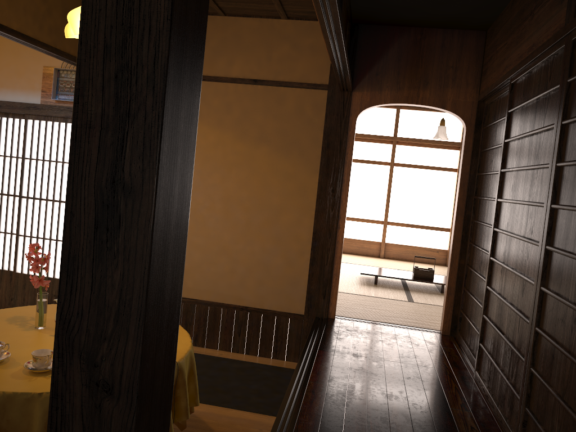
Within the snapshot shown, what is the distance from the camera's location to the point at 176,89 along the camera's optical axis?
557 millimetres

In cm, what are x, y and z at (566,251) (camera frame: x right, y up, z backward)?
(116, -21, -208)

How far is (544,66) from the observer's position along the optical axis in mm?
2655

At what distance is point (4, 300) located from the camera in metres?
4.99

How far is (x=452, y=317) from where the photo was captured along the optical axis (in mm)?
4256

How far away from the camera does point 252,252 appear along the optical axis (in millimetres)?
4521

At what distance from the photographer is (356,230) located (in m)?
12.6

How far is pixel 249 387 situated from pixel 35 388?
208 centimetres

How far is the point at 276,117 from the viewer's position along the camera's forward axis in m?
4.45

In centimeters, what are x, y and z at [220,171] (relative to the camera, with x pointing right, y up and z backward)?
(-62, 27, -454)

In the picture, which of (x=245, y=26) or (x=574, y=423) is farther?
(x=245, y=26)

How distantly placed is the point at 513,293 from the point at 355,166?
10.0 metres

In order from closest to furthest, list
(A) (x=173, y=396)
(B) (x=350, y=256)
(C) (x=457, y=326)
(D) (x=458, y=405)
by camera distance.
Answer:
(A) (x=173, y=396) < (D) (x=458, y=405) < (C) (x=457, y=326) < (B) (x=350, y=256)

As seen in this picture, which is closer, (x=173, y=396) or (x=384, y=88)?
(x=173, y=396)

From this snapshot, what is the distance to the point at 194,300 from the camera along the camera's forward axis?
462cm

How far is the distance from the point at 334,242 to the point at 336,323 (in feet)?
2.29

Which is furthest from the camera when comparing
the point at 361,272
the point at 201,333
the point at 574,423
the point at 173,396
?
the point at 361,272

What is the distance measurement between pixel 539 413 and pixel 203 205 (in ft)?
10.4

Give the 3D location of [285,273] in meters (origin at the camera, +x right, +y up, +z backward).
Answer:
(-0.02, -0.64, -4.48)

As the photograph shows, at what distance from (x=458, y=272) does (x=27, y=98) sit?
4.32m

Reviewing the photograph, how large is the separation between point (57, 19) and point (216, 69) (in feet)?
4.38

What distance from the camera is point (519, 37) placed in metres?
3.14

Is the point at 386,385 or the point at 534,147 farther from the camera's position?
the point at 386,385
